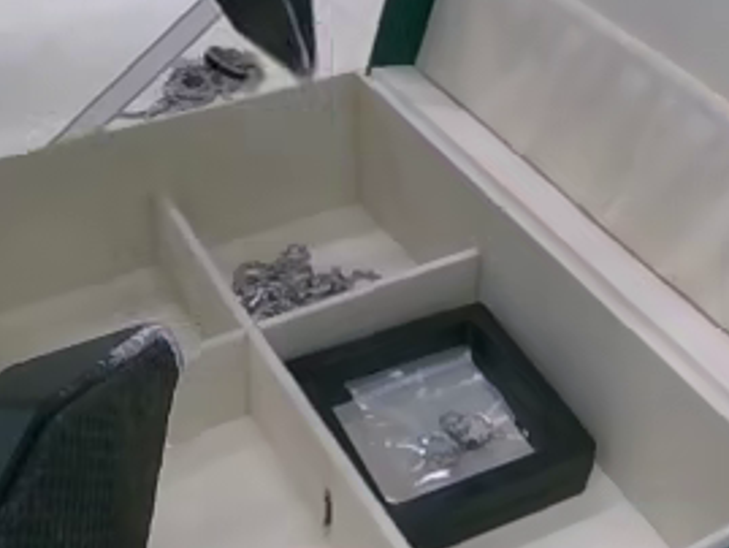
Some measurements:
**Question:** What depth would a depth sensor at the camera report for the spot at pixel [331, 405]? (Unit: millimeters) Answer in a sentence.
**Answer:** In camera coordinates, the spot at pixel [331, 405] has a depth of 316 millimeters.

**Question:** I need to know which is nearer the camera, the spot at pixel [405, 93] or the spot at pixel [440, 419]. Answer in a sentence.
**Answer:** In the depth comparison of the spot at pixel [405, 93] and the spot at pixel [440, 419], the closer one is the spot at pixel [440, 419].

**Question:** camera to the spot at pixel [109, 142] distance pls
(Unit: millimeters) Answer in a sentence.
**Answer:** In this image, the depth of the spot at pixel [109, 142] is roughly 342 millimeters.

